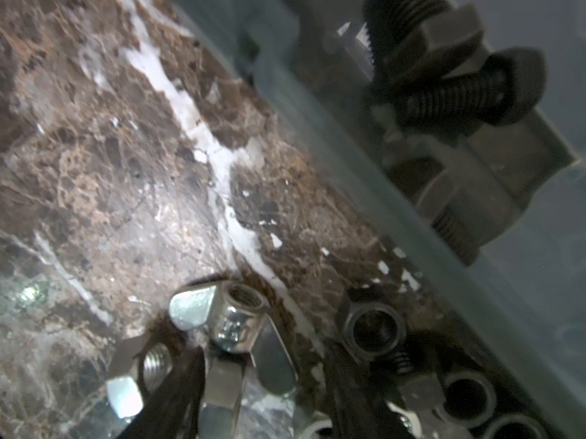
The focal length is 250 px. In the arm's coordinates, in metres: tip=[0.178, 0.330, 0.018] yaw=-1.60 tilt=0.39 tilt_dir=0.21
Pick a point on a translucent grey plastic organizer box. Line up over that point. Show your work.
Translucent grey plastic organizer box: at (535, 296)
Spot straight below the gripper: (262, 357)
Offset right in the image ≈ 0.098 m
Offset up in the image ≈ 0.023 m
Image right, in the arm's axes = (cos(yaw), sin(yaw)) = (cos(-1.60), sin(-1.60)) = (-0.029, -1.000)
Image up, in the arm's axes = (-sin(yaw), cos(yaw)) = (1.000, -0.029)
Move = offset right · image right + offset up · image up = 0.098 · (-0.029, -1.000) + 0.023 · (1.000, -0.029) = (0.020, -0.099) m
New position = tip + move = (0.178, 0.330) + (0.020, -0.099) = (0.198, 0.231) m
Distance to move = √(0.020² + (-0.099)²) = 0.101 m
Already lined up (within 0.02 m)? 0.101 ≥ 0.02, so no
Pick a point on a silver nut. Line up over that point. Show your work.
Silver nut: at (220, 407)
Spot straight below the gripper: (262, 357)
Offset right in the image ≈ -0.012 m
Offset up in the image ≈ -0.006 m
Image right, in the arm's axes = (cos(yaw), sin(yaw)) = (cos(-1.60), sin(-1.60)) = (-0.029, -1.000)
Image up, in the arm's axes = (-sin(yaw), cos(yaw)) = (1.000, -0.029)
Move = offset right · image right + offset up · image up = -0.012 · (-0.029, -1.000) + (-0.006) · (1.000, -0.029) = (-0.006, 0.012) m
New position = tip + move = (0.178, 0.330) + (-0.006, 0.012) = (0.172, 0.342) m
Distance to move = √((-0.006)² + 0.012²) = 0.013 m
Already lined up (within 0.02 m)? 0.013 < 0.02, so yes
